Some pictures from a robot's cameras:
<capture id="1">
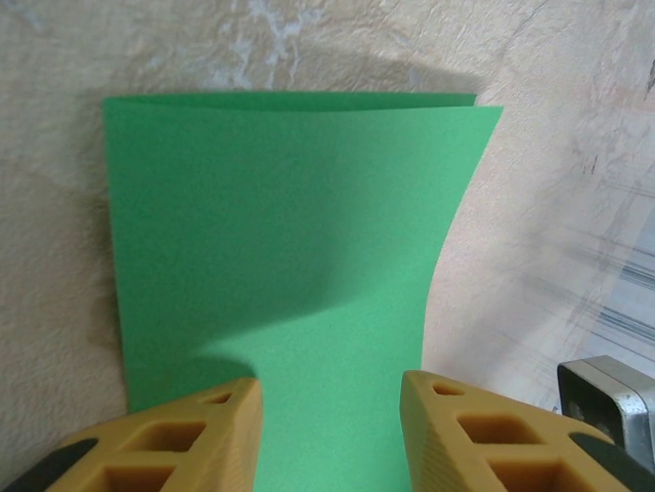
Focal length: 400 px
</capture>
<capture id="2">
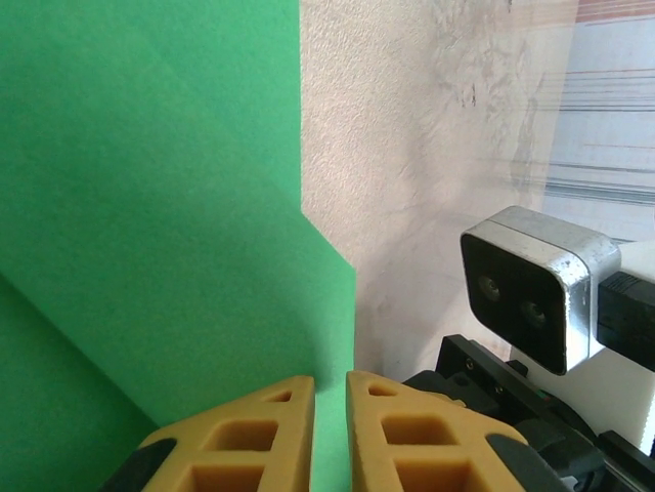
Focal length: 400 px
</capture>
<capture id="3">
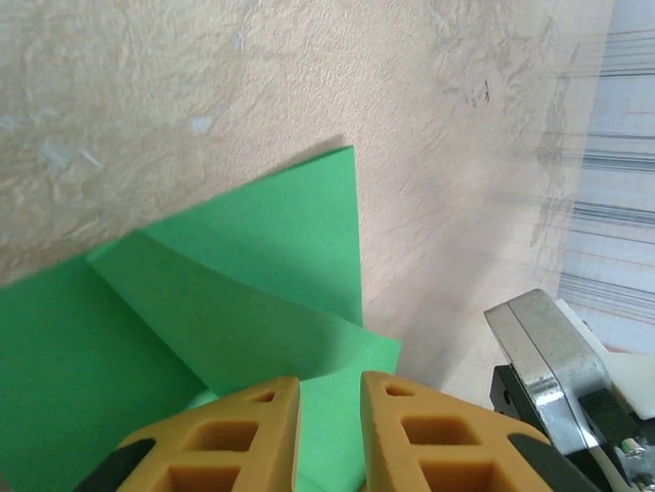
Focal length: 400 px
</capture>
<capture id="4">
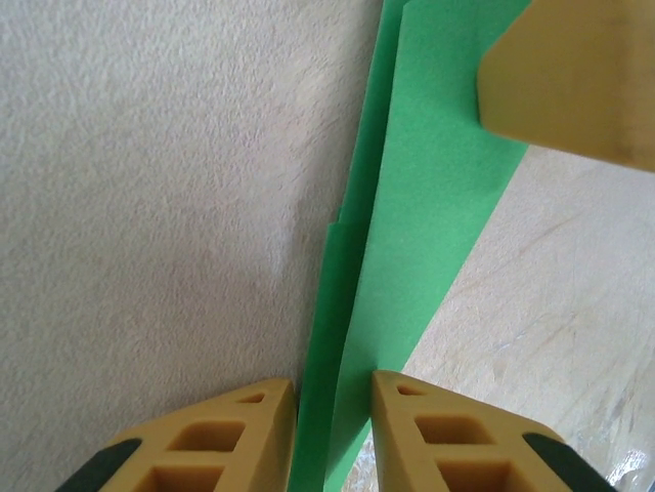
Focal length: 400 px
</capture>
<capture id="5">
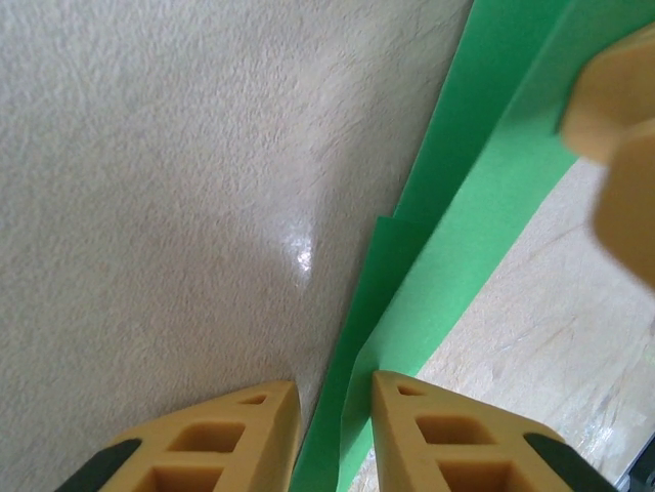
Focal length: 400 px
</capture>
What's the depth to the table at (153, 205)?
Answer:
about 0.065 metres
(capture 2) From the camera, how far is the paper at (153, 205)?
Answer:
about 0.062 metres
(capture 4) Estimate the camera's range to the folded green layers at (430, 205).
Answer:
about 0.090 metres
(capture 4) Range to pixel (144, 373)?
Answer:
about 0.075 metres
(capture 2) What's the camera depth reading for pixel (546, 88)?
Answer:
about 0.385 metres
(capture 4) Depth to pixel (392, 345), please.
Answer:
about 0.096 metres
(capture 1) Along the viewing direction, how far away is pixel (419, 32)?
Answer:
about 0.085 metres
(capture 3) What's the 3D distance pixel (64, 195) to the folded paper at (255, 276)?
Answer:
about 0.047 metres
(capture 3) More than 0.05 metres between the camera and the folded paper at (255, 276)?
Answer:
yes
